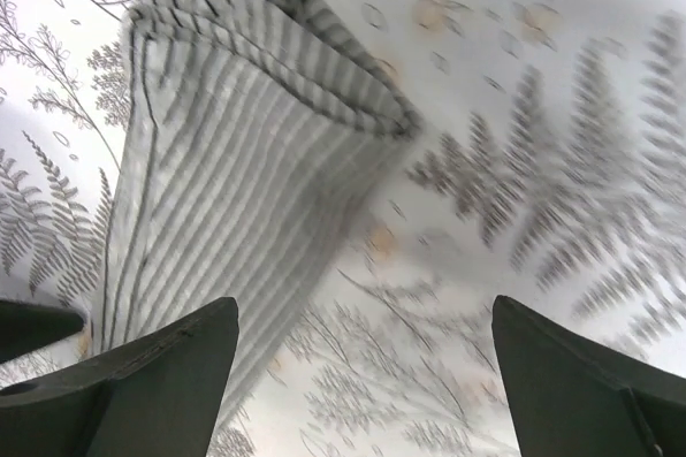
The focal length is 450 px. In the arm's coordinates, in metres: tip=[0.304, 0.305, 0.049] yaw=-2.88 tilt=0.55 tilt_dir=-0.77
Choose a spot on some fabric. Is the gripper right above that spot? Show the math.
Fabric: pixel (393, 431)
Going straight down, the gripper lands at: (392, 263)
Error right in the picture ≈ 0.001 m
Error up in the picture ≈ -0.091 m
Picture right, in the arm's axes = (cos(yaw), sin(yaw)) = (cos(-2.88), sin(-2.88)) = (-0.966, -0.259)
Picture up, in the arm's axes = (-sin(yaw), cos(yaw)) = (0.259, -0.966)
Move = error right × picture right + error up × picture up = 0.001 × (-0.966, -0.259) + (-0.091) × (0.259, -0.966) = (-0.025, 0.088) m
New position = tip + move = (0.304, 0.305) + (-0.025, 0.088) = (0.279, 0.393) m
Length of the move = √((-0.025)² + 0.088²) = 0.091 m
Lined up (within 0.02 m)? 0.091 ≥ 0.02, so no
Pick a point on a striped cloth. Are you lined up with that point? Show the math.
Striped cloth: pixel (269, 123)
Going straight down, the gripper lands at: (392, 263)
Error right in the picture ≈ -0.046 m
Error up in the picture ≈ 0.054 m
Picture right, in the arm's axes = (cos(yaw), sin(yaw)) = (cos(-2.88), sin(-2.88)) = (-0.966, -0.259)
Picture up, in the arm's axes = (-sin(yaw), cos(yaw)) = (0.259, -0.966)
Move = error right × picture right + error up × picture up = -0.046 × (-0.966, -0.259) + 0.054 × (0.259, -0.966) = (0.058, -0.040) m
New position = tip + move = (0.304, 0.305) + (0.058, -0.040) = (0.362, 0.265) m
Length of the move = √(0.058² + (-0.040)²) = 0.070 m
Lined up (within 0.02 m)? 0.070 ≥ 0.02, so no
